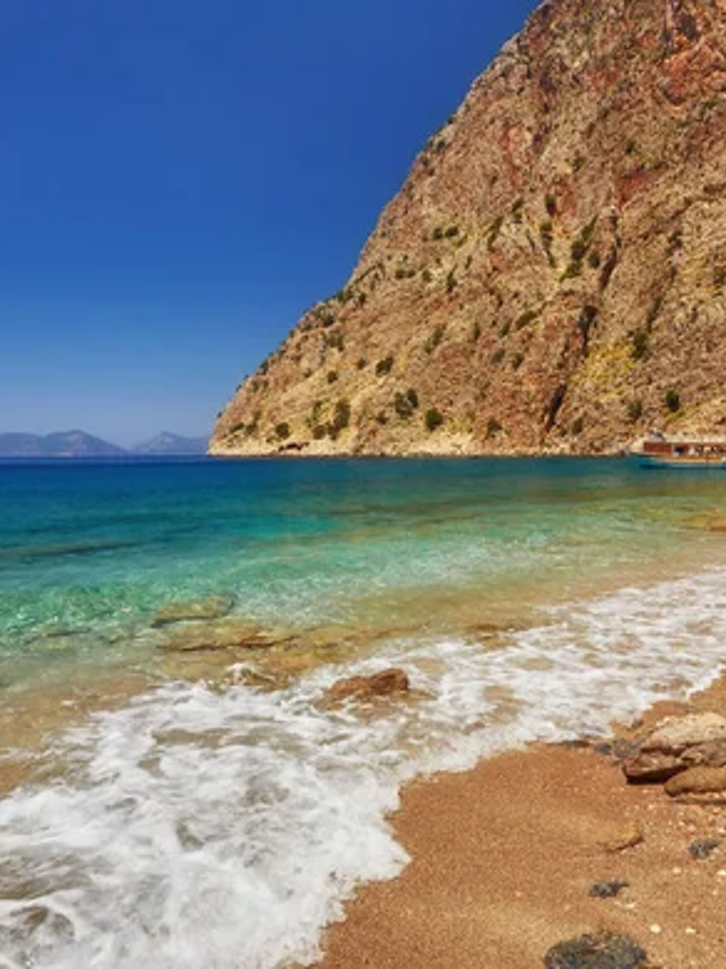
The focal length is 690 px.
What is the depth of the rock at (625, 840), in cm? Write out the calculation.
Endpoints: (605, 851), (640, 828)
Actual size: about 35.6 cm
Size in pixels = sqrt((640 - 605)^2 + (851 - 828)^2) = 42 px
Depth = focal length * actual size / size in pixels = 690 * 35.6 / 42 = 584.9 cm
